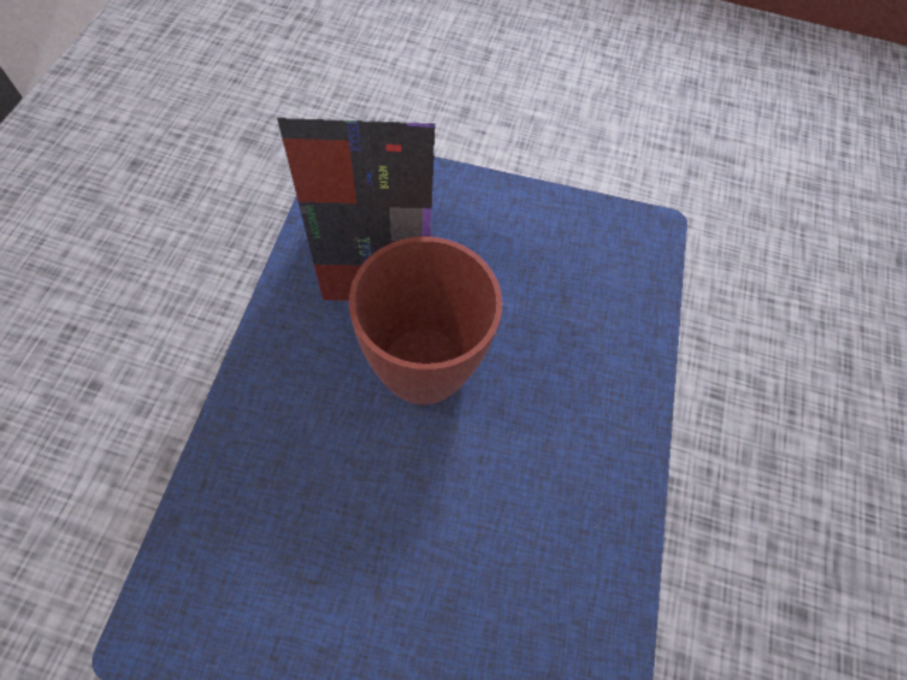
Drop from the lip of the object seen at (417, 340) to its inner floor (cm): 9.4
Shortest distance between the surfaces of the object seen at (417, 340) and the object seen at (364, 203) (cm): 0.8
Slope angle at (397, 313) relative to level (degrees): 78
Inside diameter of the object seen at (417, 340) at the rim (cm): 8.5
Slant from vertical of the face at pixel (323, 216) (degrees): 0
